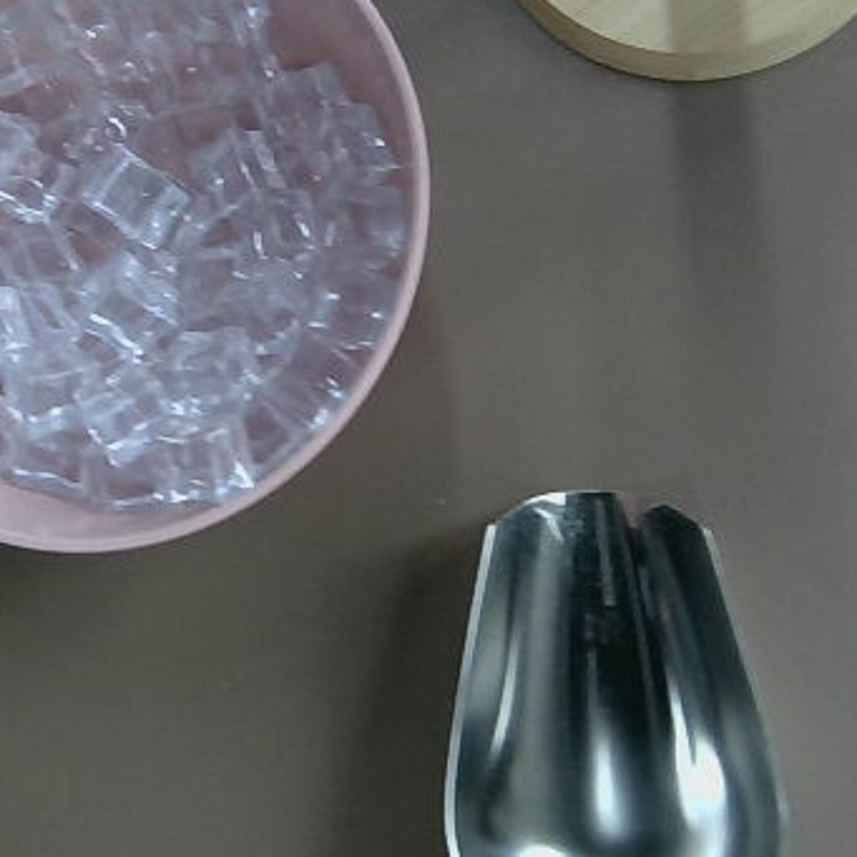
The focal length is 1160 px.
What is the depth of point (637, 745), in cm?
36.7
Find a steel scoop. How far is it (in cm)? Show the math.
Location: (611, 802)
Edges: (453, 732), (762, 732)
Apparent size = 762 - 453 = 309 px
Physical size ~ 9.5 cm
Depth = focal length * physical size / apparent size = 1160 * 9.5 / 309 = 35.7 cm
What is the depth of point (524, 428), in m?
0.41
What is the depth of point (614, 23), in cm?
41.1
